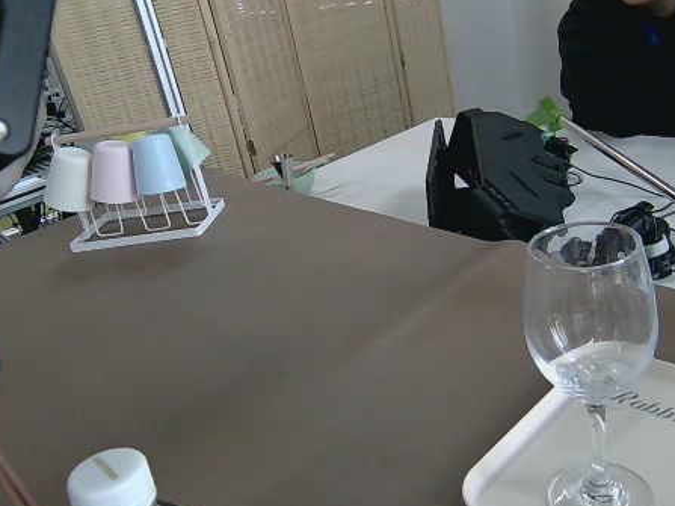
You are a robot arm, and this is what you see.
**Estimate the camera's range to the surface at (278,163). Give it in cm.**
The distance from the camera to the surface at (278,163) is 139.2 cm.

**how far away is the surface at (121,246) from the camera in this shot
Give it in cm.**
The camera sees the surface at (121,246) at a depth of 113.7 cm.

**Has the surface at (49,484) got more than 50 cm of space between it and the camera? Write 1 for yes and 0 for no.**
1

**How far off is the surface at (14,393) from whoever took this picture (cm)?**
The surface at (14,393) appears at a camera distance of 78.3 cm.

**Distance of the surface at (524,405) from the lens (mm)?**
The depth of the surface at (524,405) is 574 mm.

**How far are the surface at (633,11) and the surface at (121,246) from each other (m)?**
Measured point to point, the surface at (633,11) and the surface at (121,246) are 1.122 m apart.

